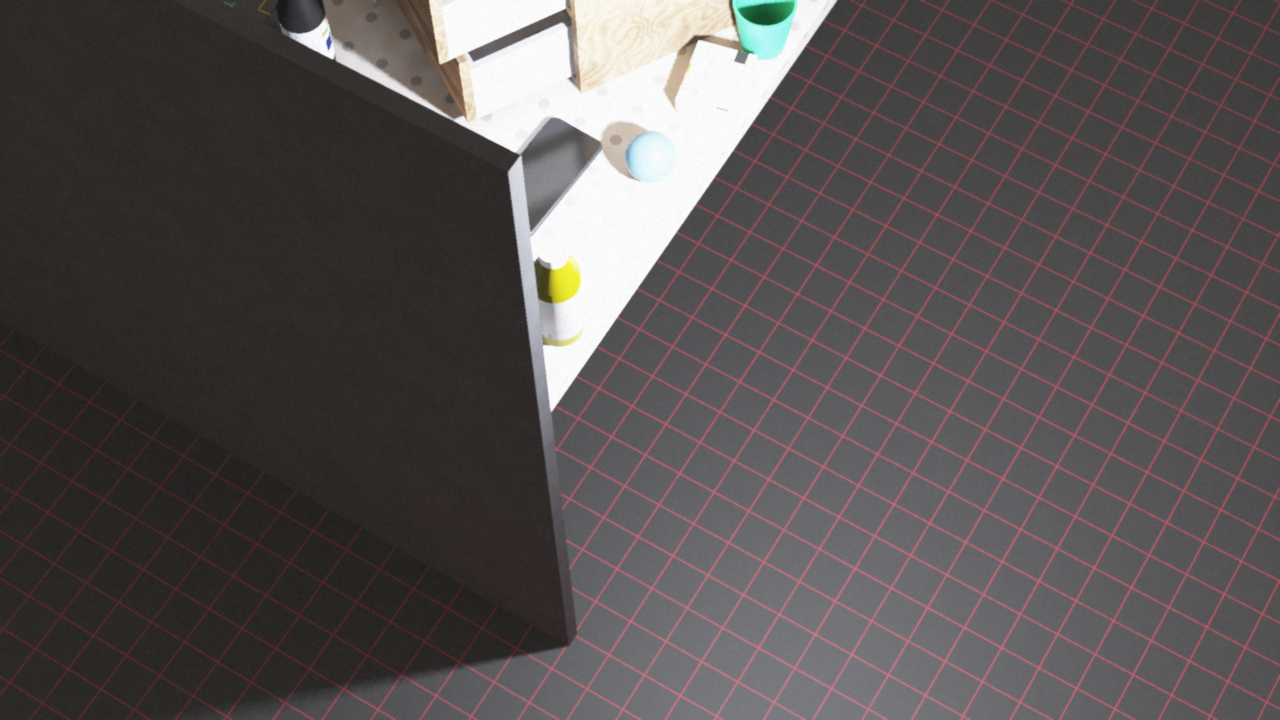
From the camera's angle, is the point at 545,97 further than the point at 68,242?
No

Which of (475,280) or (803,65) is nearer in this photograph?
(475,280)

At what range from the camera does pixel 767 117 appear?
325.9 cm

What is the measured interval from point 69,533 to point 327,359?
653mm

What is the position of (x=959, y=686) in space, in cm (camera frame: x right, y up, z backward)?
(40.5, -41.3, -285.2)

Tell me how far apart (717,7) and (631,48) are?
0.11m

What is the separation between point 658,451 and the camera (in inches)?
118.61

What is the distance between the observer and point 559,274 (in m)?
2.25

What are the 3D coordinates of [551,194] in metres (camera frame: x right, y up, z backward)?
(-0.096, 0.180, -2.446)

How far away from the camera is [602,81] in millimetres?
2516

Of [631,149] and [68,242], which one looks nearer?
[631,149]

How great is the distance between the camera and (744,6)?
2.52 meters

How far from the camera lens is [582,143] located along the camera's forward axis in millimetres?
2476

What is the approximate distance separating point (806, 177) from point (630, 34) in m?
0.79

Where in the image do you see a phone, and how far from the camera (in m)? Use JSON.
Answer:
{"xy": [554, 166], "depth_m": 2.463}

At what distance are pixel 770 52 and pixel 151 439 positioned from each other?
3.468ft

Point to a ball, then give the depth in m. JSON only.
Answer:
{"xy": [650, 156], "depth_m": 2.414}

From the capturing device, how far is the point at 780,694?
2.85m

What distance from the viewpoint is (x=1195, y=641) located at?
287.4 centimetres
